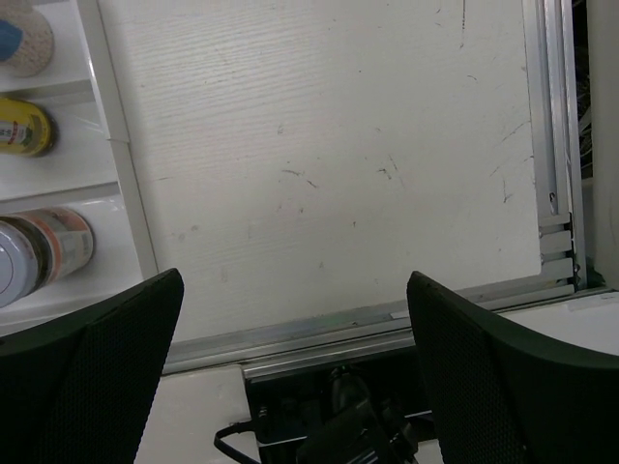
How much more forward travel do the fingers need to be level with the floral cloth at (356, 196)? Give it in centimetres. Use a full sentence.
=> This photo doesn't show any floral cloth.
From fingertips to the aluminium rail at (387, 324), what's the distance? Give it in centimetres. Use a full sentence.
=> The Euclidean distance from the gripper fingertips to the aluminium rail at (387, 324) is 25.4 centimetres.
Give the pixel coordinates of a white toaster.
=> I'd need a view that shows the white toaster, and this one doesn't.
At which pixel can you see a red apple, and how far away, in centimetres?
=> There isn't a red apple in this view.
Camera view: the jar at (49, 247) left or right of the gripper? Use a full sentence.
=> With the gripper as reference, the jar at (49, 247) sits to the left.
